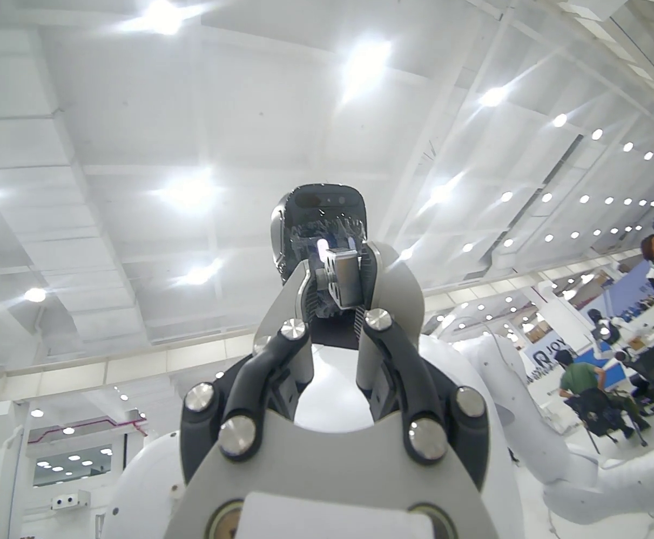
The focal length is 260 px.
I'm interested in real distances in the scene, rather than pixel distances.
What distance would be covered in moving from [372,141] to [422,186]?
118.9cm

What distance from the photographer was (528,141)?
405.3 cm

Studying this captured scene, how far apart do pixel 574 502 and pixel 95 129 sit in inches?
159.39

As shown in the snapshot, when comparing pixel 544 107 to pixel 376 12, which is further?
pixel 544 107

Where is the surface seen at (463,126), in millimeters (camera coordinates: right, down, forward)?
(2013, -2093, 3648)

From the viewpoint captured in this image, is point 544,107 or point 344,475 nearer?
point 344,475

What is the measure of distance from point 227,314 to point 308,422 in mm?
4617

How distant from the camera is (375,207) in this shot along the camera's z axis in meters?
4.10

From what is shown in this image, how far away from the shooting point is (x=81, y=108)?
2.39 m

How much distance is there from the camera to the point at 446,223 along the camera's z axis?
186.19 inches

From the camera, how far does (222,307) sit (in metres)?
4.41

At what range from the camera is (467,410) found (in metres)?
0.07

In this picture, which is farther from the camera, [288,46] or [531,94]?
[531,94]

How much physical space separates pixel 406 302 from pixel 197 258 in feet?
13.43

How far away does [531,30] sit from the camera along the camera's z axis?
3025mm

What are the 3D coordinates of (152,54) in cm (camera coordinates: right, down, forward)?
(-169.7, -209.2, 230.6)

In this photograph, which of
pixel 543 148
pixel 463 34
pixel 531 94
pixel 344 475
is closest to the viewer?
pixel 344 475

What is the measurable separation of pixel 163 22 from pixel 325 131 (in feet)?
6.38

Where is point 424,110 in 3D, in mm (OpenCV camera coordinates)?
(1322, -2129, 3337)

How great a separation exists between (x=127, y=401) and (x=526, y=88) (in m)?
7.95

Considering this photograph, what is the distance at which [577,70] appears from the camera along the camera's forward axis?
3.50m

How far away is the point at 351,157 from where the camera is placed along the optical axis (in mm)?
3490

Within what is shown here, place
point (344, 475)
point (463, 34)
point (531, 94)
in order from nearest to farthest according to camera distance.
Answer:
point (344, 475) → point (463, 34) → point (531, 94)
